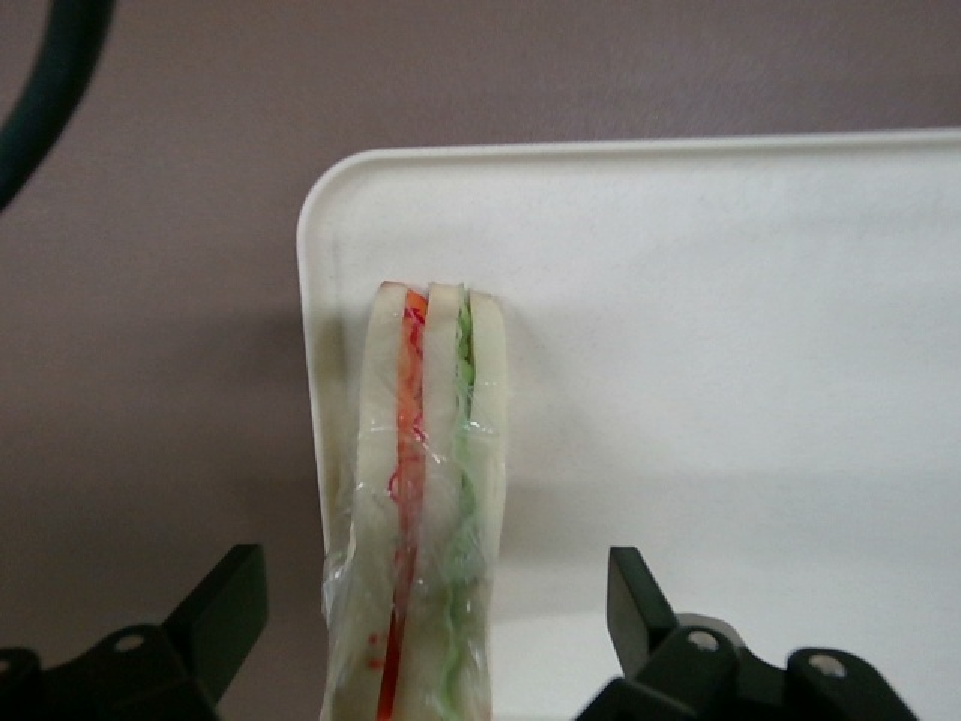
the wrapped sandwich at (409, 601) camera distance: 0.164 m
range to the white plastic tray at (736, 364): 0.224 m
